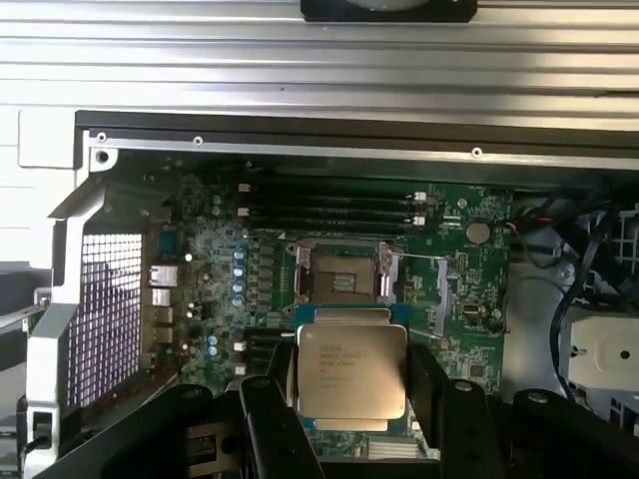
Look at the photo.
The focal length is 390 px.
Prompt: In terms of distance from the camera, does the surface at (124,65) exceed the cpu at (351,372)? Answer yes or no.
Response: Yes

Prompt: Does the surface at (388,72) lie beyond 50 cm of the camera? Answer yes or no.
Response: No

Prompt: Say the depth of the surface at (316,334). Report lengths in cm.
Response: 13.6

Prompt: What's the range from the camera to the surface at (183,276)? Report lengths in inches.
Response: 13.4

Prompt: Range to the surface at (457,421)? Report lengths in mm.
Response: 85

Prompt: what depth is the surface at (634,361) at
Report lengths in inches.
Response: 10.1

